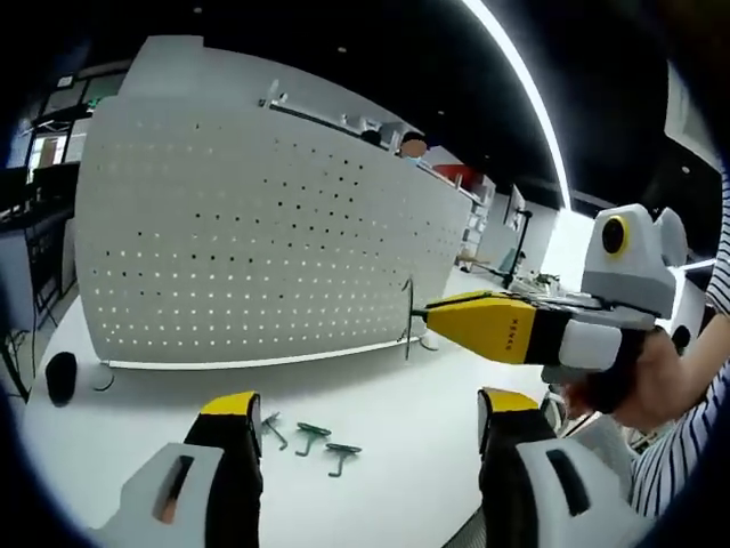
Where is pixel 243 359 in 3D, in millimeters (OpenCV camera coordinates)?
(-195, 123, 332)

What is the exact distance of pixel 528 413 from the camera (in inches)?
2.74

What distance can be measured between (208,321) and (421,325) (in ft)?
1.541

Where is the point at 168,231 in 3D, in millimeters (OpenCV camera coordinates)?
(-233, -58, 207)

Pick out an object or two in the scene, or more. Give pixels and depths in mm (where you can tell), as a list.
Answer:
- white pegboard (262, 240): 286 mm
- thin dark hook (410, 319)
- white desk (376, 400): 357 mm

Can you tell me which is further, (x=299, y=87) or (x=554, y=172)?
(x=554, y=172)

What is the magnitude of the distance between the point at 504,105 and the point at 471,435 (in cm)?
337.4

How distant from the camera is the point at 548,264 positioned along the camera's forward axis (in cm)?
402.0

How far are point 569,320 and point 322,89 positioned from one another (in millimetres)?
3230

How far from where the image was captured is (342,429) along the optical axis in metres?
0.283

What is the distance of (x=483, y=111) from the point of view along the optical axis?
92.48 inches

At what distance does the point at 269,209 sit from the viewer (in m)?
0.275

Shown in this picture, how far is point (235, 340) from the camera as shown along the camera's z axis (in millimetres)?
314

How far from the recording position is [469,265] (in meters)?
2.220

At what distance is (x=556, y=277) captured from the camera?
297.8cm

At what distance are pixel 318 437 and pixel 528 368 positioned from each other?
24.69 inches

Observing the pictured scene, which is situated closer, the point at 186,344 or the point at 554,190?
the point at 186,344

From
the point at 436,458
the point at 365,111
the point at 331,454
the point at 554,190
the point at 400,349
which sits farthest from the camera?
the point at 554,190
